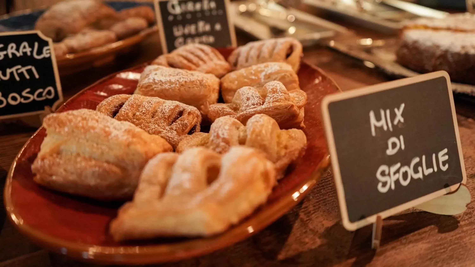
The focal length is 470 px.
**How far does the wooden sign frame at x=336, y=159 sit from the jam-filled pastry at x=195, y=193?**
Roughly 8.4 centimetres

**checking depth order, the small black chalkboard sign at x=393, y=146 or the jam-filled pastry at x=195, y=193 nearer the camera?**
The jam-filled pastry

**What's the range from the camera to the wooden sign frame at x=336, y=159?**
Roughly 26.8 centimetres

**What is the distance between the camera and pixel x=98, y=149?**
Roughly 29.3 centimetres

